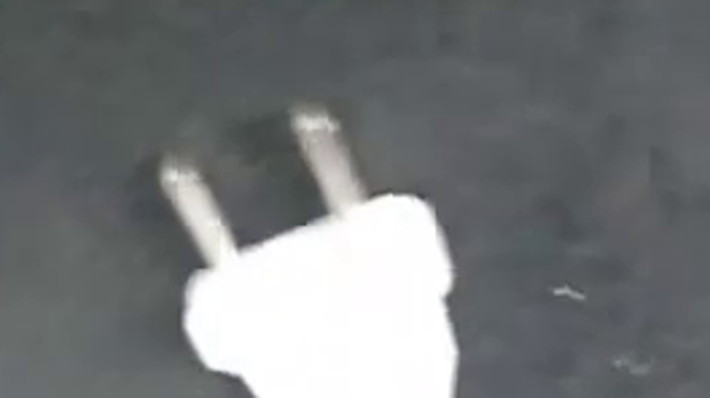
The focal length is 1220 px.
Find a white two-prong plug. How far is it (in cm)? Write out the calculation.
Position in the image: (329, 321)
Edge pixels: (203, 360), (451, 321)
Span in the image = √((451 - 203)² + (360 - 321)²) = 251 px
Actual span ≈ 2.6 cm
Distance from the camera = focal length × actual span / span in the image = 1220 × 2.6 / 251 = 12.6 cm
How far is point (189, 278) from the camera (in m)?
0.125
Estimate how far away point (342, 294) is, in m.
0.124
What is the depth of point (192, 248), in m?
0.123
